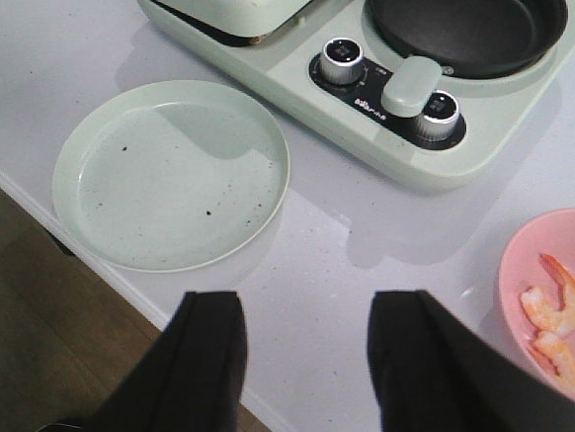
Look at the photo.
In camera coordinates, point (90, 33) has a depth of 50 centimeters.
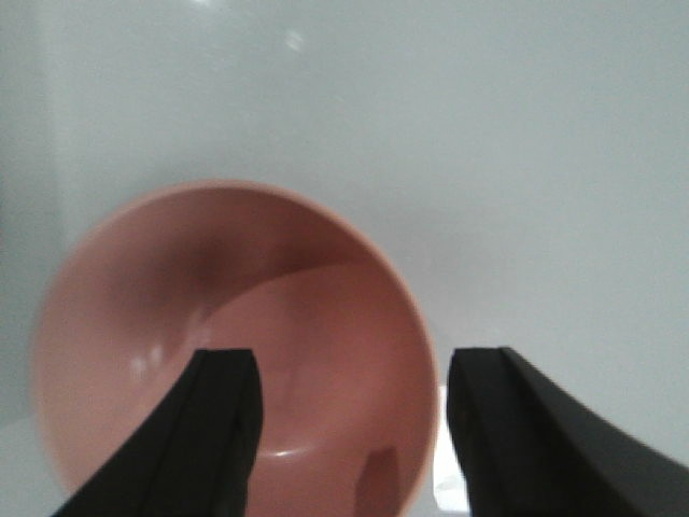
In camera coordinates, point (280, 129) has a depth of 24 centimeters.
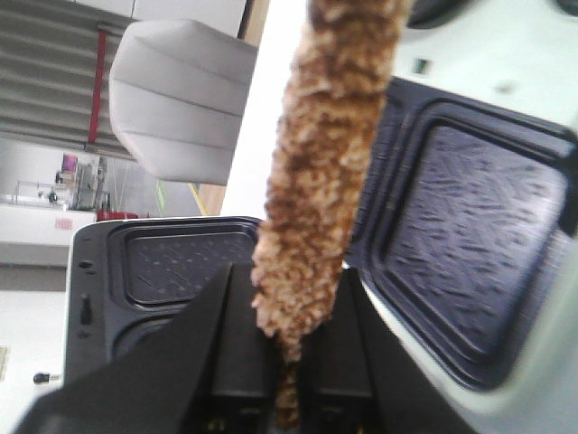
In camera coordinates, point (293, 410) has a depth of 9 centimeters.
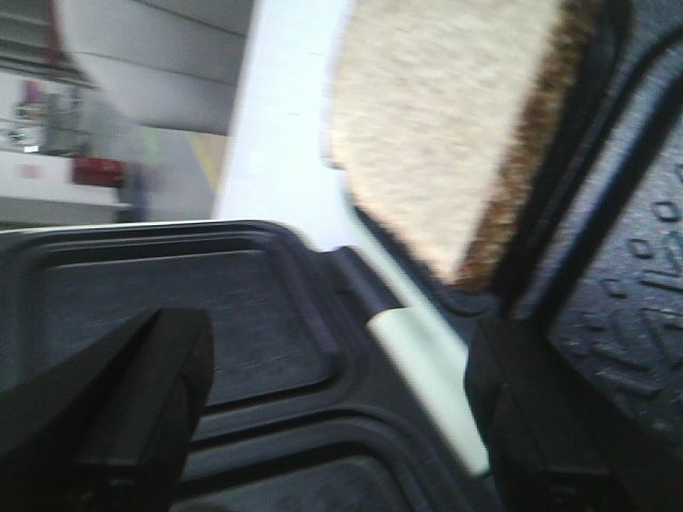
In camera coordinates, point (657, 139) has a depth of 15 centimeters.
